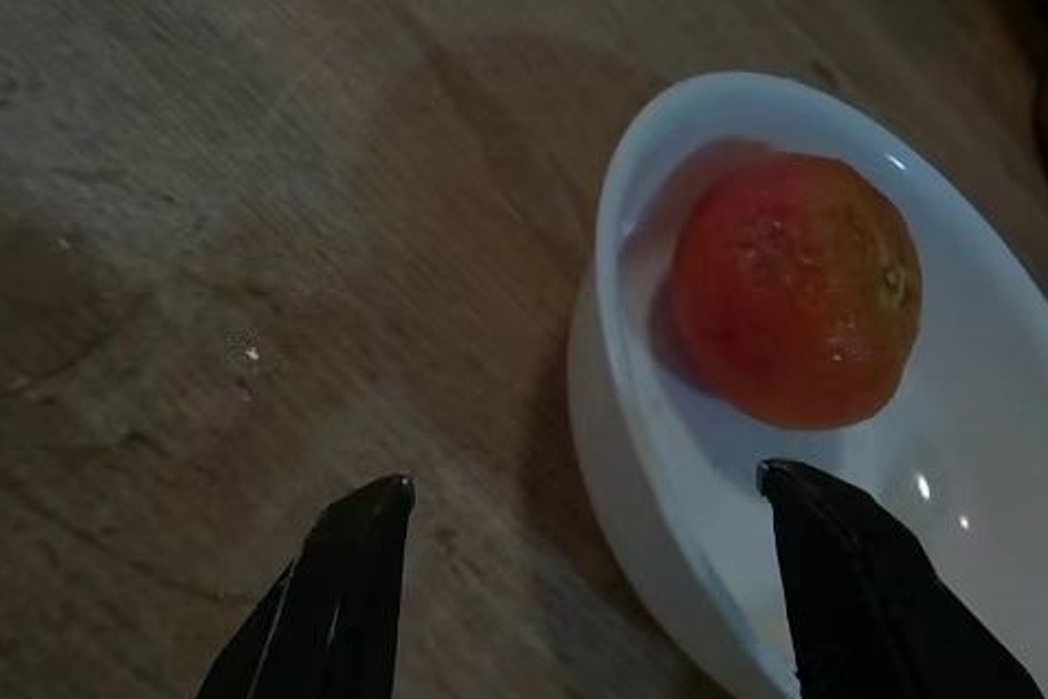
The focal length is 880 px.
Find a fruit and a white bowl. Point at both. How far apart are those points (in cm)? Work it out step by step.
Fruit: pixel (796, 267), depth ~ 18.0 cm
White bowl: pixel (996, 453), depth ~ 22.0 cm
Difference across the image ~ 7.8 cm
Depth difference = 22.0 - 18.0 = 4.0 cm
Straight-line distance = sqrt(difference across the image**2 + depth difference**2) = sqrt(7.8**2 + 4.0**2) = 8.8 cm
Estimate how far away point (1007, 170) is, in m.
0.368
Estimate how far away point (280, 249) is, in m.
0.167
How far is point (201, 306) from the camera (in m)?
0.153
